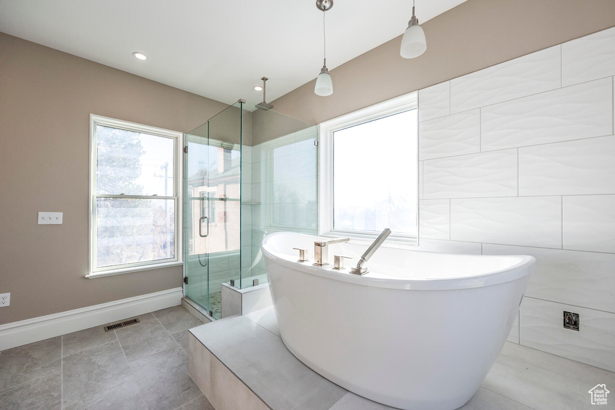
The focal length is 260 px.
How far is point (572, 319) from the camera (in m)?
1.393
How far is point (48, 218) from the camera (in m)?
2.232
